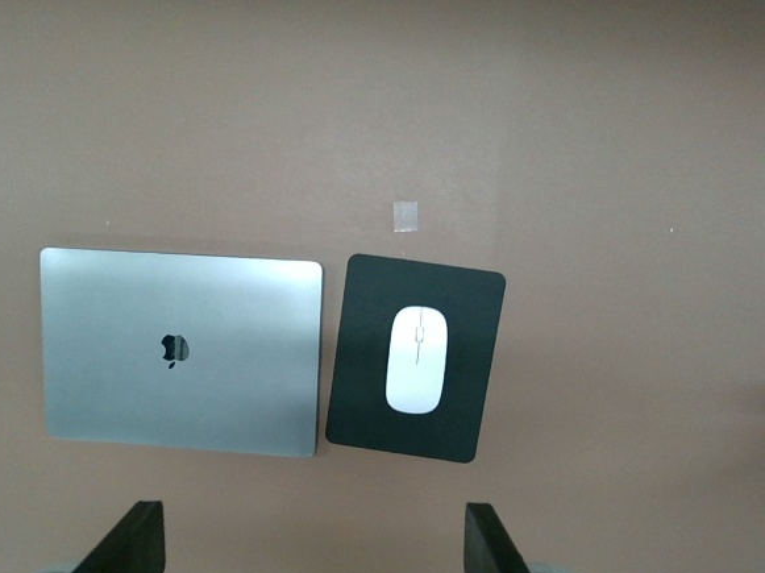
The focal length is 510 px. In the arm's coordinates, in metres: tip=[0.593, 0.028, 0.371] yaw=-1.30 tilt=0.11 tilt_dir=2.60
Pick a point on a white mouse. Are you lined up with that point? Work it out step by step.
White mouse: at (418, 332)
Going straight down, the gripper lands at: (366, 322)
Offset right in the image ≈ 0.053 m
Offset up in the image ≈ -0.011 m
Image right, in the arm's axes = (cos(yaw), sin(yaw)) = (cos(-1.30), sin(-1.30)) = (0.267, -0.964)
Image up, in the arm's axes = (-sin(yaw), cos(yaw)) = (0.964, 0.267)
Move = offset right * image right + offset up * image up = 0.053 * (0.267, -0.964) + (-0.011) * (0.964, 0.267) = (0.004, -0.054) m
New position = tip + move = (0.593, 0.028) + (0.004, -0.054) = (0.597, -0.026) m
Distance to move = sqrt(0.004^2 + (-0.054)^2) = 0.054 m
Lined up (within 0.02 m)? 0.054 >= 0.02, so no
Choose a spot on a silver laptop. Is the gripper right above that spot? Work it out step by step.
Silver laptop: at (173, 349)
Going straight down, the gripper lands at: (366, 322)
Offset right in the image ≈ -0.205 m
Offset up in the image ≈ -0.026 m
Image right, in the arm's axes = (cos(yaw), sin(yaw)) = (cos(-1.30), sin(-1.30)) = (0.267, -0.964)
Image up, in the arm's axes = (-sin(yaw), cos(yaw)) = (0.964, 0.267)
Move = offset right * image right + offset up * image up = -0.205 * (0.267, -0.964) + (-0.026) * (0.964, 0.267) = (-0.080, 0.191) m
New position = tip + move = (0.593, 0.028) + (-0.080, 0.191) = (0.513, 0.219) m
Distance to move = sqrt((-0.080)^2 + 0.191^2) = 0.207 m
Lined up (within 0.02 m)? 0.207 >= 0.02, so no
